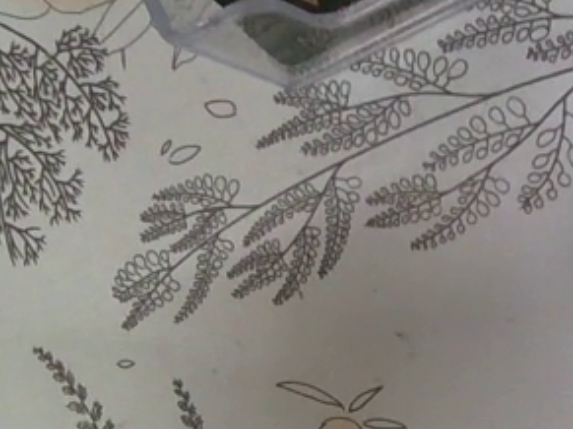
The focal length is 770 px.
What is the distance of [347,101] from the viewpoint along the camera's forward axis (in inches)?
4.76

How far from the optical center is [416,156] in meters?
0.12

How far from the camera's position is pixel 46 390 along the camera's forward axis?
0.15 meters

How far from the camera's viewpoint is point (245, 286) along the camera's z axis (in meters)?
0.13

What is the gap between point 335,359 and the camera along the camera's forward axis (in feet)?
0.42

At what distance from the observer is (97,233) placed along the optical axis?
142 millimetres

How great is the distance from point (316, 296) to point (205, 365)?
0.02m

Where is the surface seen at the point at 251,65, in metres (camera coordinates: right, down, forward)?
(-0.005, -0.022, 0.114)

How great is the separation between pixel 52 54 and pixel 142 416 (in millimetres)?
65

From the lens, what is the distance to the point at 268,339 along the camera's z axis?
132mm

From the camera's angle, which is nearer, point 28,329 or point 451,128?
point 451,128

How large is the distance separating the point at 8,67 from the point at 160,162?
0.109ft

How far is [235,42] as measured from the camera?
108 millimetres

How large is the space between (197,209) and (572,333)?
6.4 centimetres

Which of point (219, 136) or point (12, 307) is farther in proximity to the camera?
point (12, 307)

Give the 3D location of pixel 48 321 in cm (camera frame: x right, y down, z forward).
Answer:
(-4.2, 1.9, 14.9)
